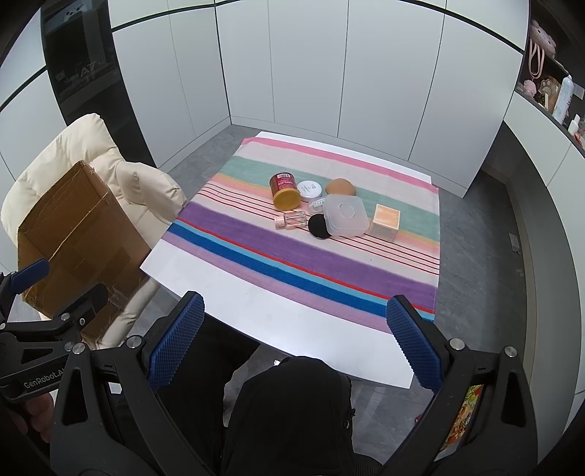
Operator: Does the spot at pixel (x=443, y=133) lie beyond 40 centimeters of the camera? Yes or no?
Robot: Yes
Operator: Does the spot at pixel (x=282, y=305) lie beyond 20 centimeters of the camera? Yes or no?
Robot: Yes
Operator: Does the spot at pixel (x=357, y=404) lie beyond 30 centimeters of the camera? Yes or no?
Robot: Yes
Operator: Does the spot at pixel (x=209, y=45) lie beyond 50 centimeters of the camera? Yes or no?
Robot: Yes
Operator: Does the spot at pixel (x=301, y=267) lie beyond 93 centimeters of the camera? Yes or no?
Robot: No
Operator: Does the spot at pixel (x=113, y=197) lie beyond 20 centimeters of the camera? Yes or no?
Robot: Yes
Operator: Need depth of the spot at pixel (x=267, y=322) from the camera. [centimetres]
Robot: 33.5 centimeters, roughly.
